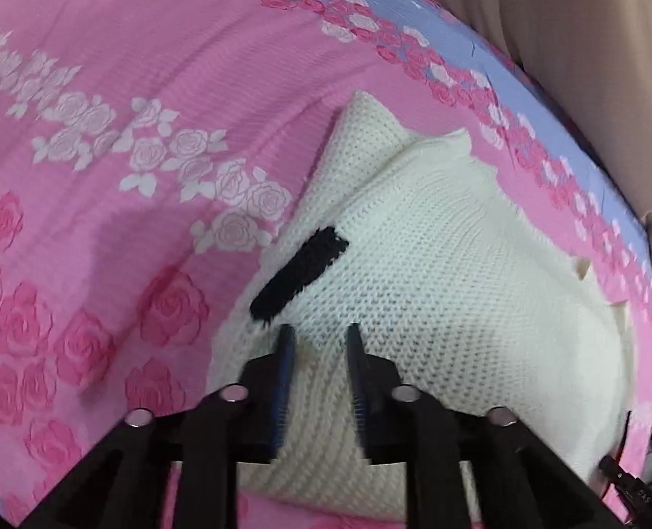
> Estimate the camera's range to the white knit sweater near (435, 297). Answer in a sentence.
The white knit sweater near (435, 297) sits about 15.9 cm away.
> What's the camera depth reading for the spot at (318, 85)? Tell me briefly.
Around 22.3 cm.
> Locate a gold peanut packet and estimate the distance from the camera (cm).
I can't tell, because I don't see any gold peanut packet.
